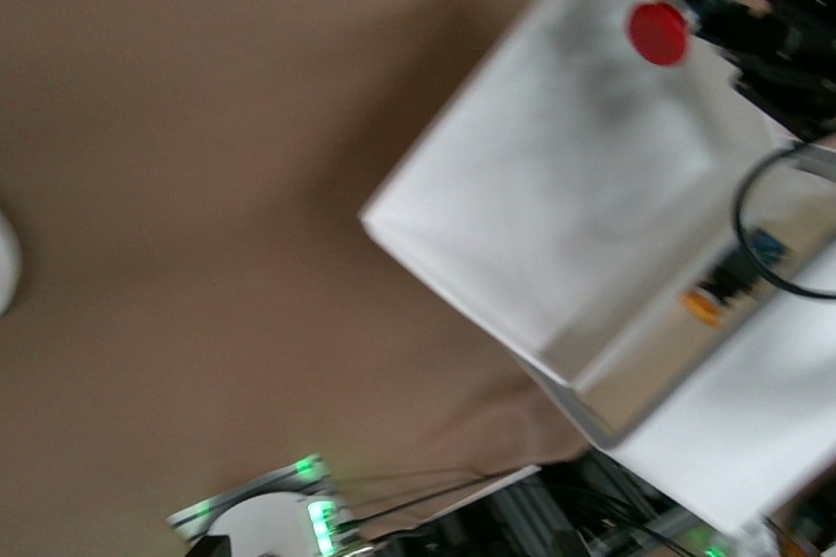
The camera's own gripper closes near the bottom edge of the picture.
Input: Up or down in the image to point at the red button?
Output: up
Input: The red button — depth?
Output: 0.339 m
Input: lateral offset of the red button from the end effector's fingertips.
Output: right 0.155 m
